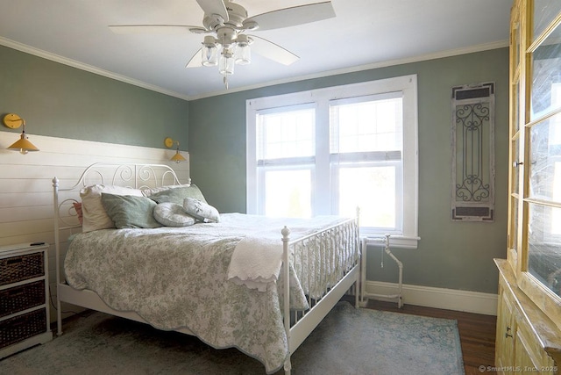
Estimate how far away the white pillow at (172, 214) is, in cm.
273.0
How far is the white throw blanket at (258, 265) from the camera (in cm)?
169.0
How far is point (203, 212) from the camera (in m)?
2.88
